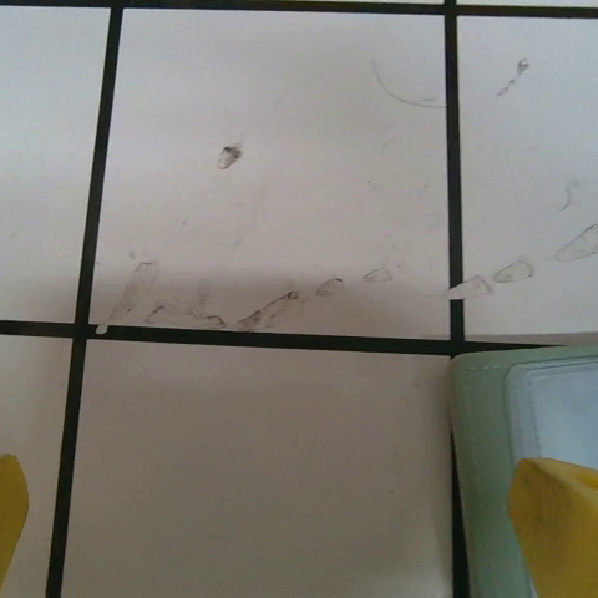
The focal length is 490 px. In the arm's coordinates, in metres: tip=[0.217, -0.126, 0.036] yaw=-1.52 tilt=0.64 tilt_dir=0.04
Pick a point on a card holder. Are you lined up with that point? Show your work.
Card holder: pixel (481, 461)
Going straight down, the gripper lands at: (266, 459)
Offset right in the image ≈ 0.054 m
Offset up in the image ≈ -0.001 m
Image right, in the arm's axes = (cos(yaw), sin(yaw)) = (cos(-1.52), sin(-1.52)) = (0.051, -0.999)
Image up, in the arm's axes = (-sin(yaw), cos(yaw)) = (0.999, 0.051)
Move = offset right × image right + offset up × image up = 0.054 × (0.051, -0.999) + (-0.001) × (0.999, 0.051) = (0.002, -0.054) m
Target = tip + move = (0.217, -0.126) + (0.002, -0.054) = (0.219, -0.180) m
Length of the move = √(0.002² + (-0.054)²) = 0.054 m
Lined up (within 0.02 m)? 0.054 ≥ 0.02, so no
